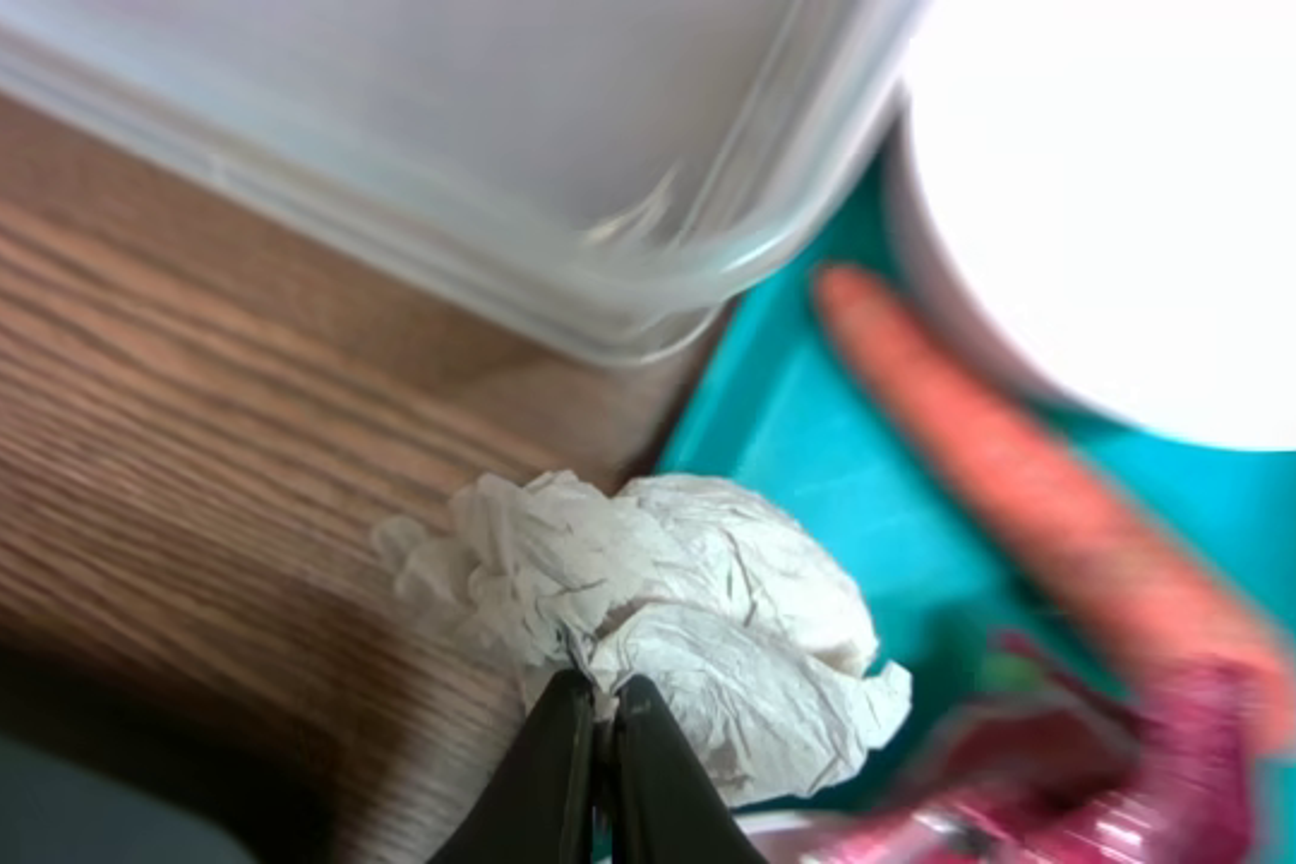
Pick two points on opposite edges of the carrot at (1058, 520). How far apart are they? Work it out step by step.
Physical size ≈ 2.3 cm
Endpoints: (1019, 565), (1099, 475)
Size in pixels = sqrt((1099 - 1019)^2 + (565 - 475)^2) = 120 px
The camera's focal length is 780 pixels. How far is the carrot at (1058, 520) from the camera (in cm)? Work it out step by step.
Distance from the camera = focal length * physical size / size in pixels = 780 * 2.3 / 120 = 14.9 cm
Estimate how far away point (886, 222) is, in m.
0.170
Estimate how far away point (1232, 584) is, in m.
0.172
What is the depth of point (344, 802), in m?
0.174
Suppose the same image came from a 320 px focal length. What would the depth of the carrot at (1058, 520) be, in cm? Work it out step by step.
Distance from the camera = focal length * physical size / size in pixels = 320 * 2.3 / 120 = 6.1 cm
